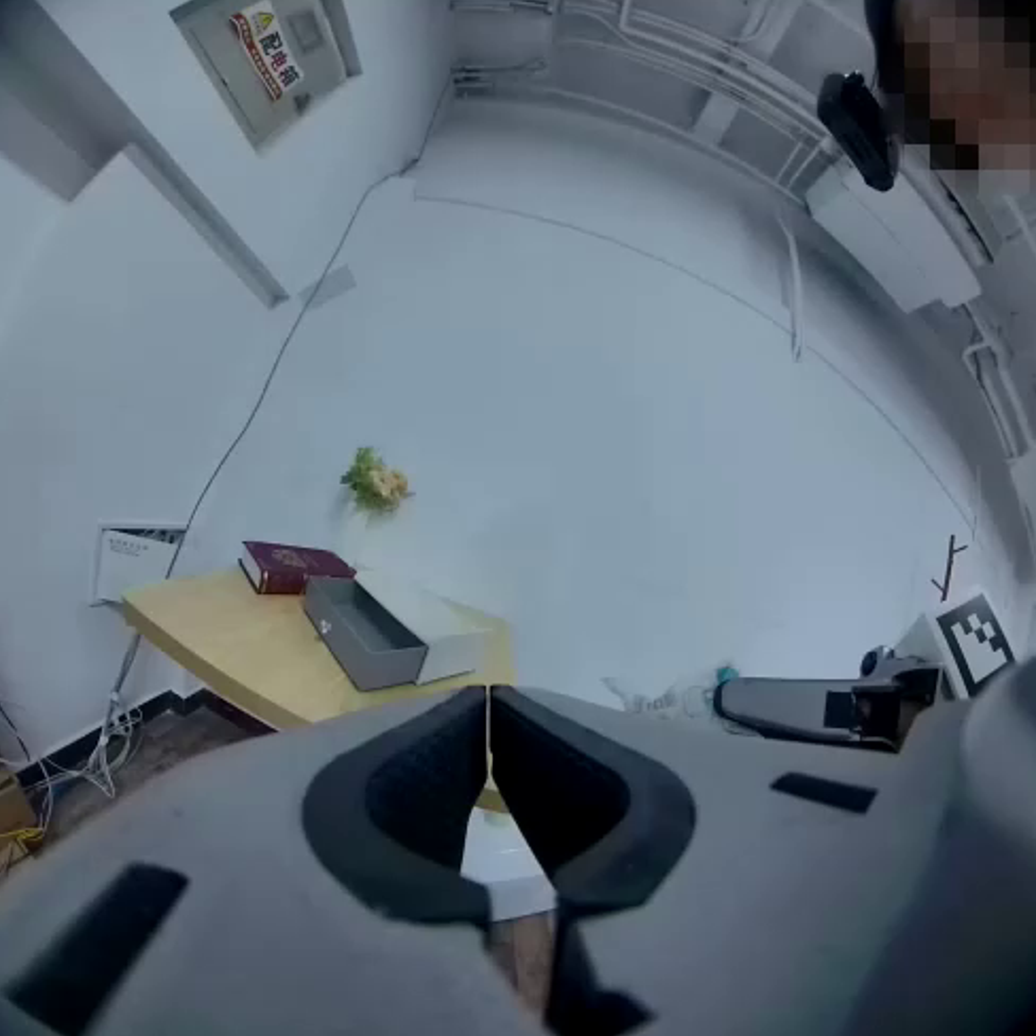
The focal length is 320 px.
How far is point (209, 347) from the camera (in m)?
0.628
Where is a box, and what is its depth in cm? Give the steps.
Position in the image: (387, 633)
Edges: (321, 636), (466, 618)
Size in pixels = sqrt((466 - 321)**2 + (636 - 618)**2) = 146 px
True size ~ 23.0 cm
Distance from the camera = focal length * true size / size in pixels = 320 * 23.0 / 146 = 50.4 cm
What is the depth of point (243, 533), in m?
0.863
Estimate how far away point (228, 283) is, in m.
0.582
